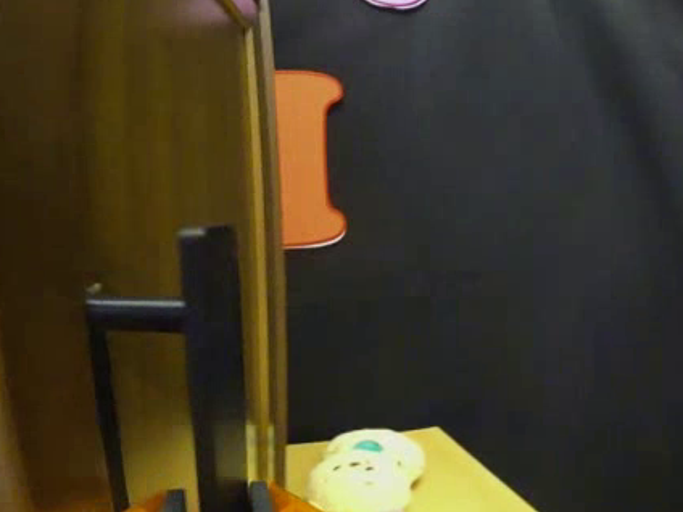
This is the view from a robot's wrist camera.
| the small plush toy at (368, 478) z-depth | 26 inches |
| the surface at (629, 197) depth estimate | 35 inches |
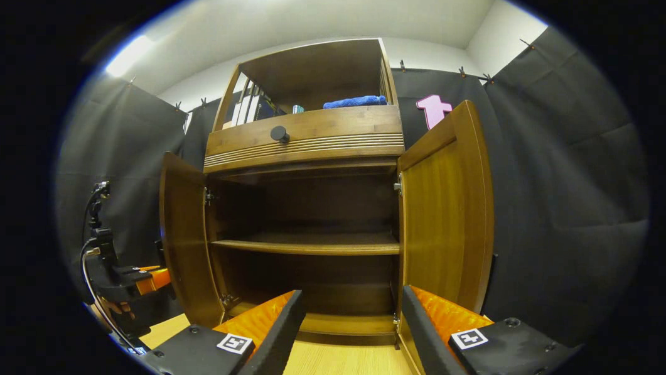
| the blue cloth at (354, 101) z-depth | 20 inches |
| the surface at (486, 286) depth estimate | 5 inches |
